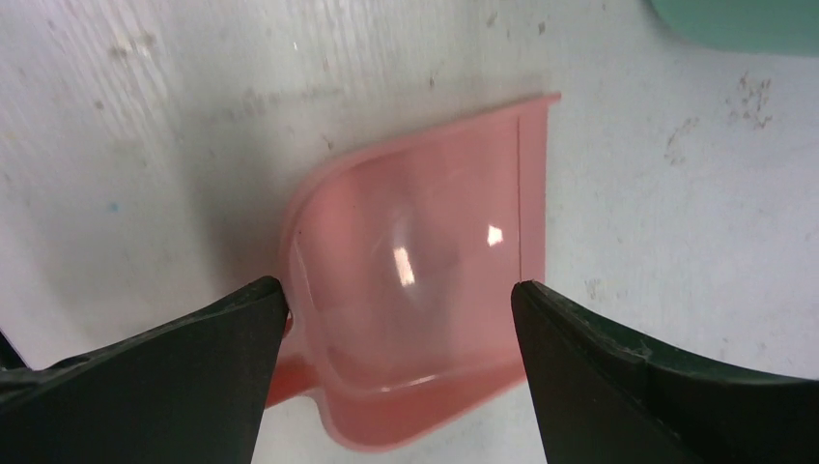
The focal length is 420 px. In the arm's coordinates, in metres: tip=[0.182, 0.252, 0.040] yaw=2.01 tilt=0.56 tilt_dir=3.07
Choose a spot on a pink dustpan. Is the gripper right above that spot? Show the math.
Pink dustpan: pixel (413, 237)
Spot straight below the gripper: (376, 246)
Error right in the picture ≈ 0.017 m
Error up in the picture ≈ 0.002 m
Picture right, in the arm's axes = (cos(yaw), sin(yaw)) = (cos(2.01), sin(2.01)) = (-0.425, 0.905)
Picture up, in the arm's axes = (-sin(yaw), cos(yaw)) = (-0.905, -0.425)
Move = error right * picture right + error up * picture up = 0.017 * (-0.425, 0.905) + 0.002 * (-0.905, -0.425) = (-0.009, 0.015) m
New position = tip + move = (0.182, 0.252) + (-0.009, 0.015) = (0.173, 0.267) m
Distance to move = sqrt((-0.009)^2 + 0.015^2) = 0.017 m
Lined up (within 0.02 m)? 0.017 < 0.02, so yes
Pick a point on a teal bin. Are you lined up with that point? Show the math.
Teal bin: pixel (757, 26)
Spot straight below the gripper: (376, 246)
Error right in the picture ≈ 0.128 m
Error up in the picture ≈ 0.085 m
Picture right, in the arm's axes = (cos(yaw), sin(yaw)) = (cos(2.01), sin(2.01)) = (-0.425, 0.905)
Picture up, in the arm's axes = (-sin(yaw), cos(yaw)) = (-0.905, -0.425)
Move = error right * picture right + error up * picture up = 0.128 * (-0.425, 0.905) + 0.085 * (-0.905, -0.425) = (-0.131, 0.080) m
New position = tip + move = (0.182, 0.252) + (-0.131, 0.080) = (0.051, 0.332) m
Distance to move = sqrt((-0.131)^2 + 0.080^2) = 0.153 m
Lined up (within 0.02 m)? 0.153 >= 0.02, so no
